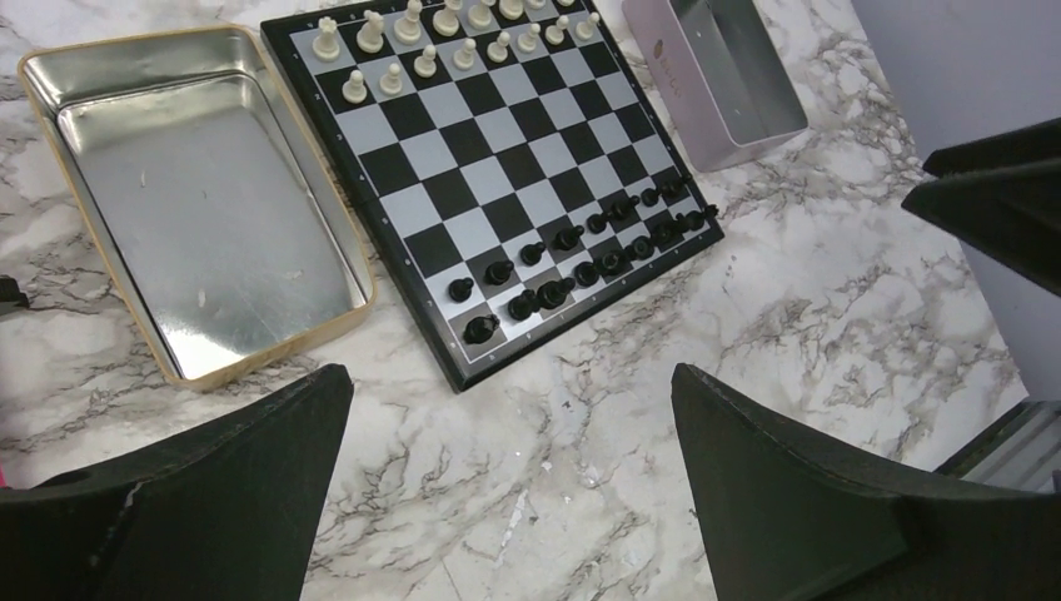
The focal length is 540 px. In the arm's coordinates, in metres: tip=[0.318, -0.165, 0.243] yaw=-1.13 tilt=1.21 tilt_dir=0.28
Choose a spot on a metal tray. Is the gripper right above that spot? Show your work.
Metal tray: at (208, 197)
Spot straight below the gripper: (381, 434)
Gap right in the picture ≈ -0.119 m
Gap up in the picture ≈ 0.141 m
Picture right, in the arm's axes = (cos(yaw), sin(yaw)) = (cos(-1.13), sin(-1.13)) = (0.427, -0.904)
Picture up, in the arm's axes = (-sin(yaw), cos(yaw)) = (0.904, 0.427)
Move = gap right × picture right + gap up × picture up = -0.119 × (0.427, -0.904) + 0.141 × (0.904, 0.427) = (0.077, 0.168) m
Goal = tip + move = (0.318, -0.165) + (0.077, 0.168) = (0.395, 0.003) m
Length of the move = √(0.077² + 0.168²) = 0.185 m
Lined up (within 0.02 m)? 0.185 ≥ 0.02, so no
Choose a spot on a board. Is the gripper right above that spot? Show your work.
Board: at (506, 149)
Spot straight below the gripper: (381, 434)
Gap right in the picture ≈ 0.073 m
Gap up in the picture ≈ 0.212 m
Picture right, in the arm's axes = (cos(yaw), sin(yaw)) = (cos(-1.13), sin(-1.13)) = (0.427, -0.904)
Picture up, in the arm's axes = (-sin(yaw), cos(yaw)) = (0.904, 0.427)
Move = gap right × picture right + gap up × picture up = 0.073 × (0.427, -0.904) + 0.212 × (0.904, 0.427) = (0.223, 0.025) m
Goal = tip + move = (0.318, -0.165) + (0.223, 0.025) = (0.541, -0.140) m
Length of the move = √(0.223² + 0.025²) = 0.224 m
Lined up (within 0.02 m)? 0.224 ≥ 0.02, so no
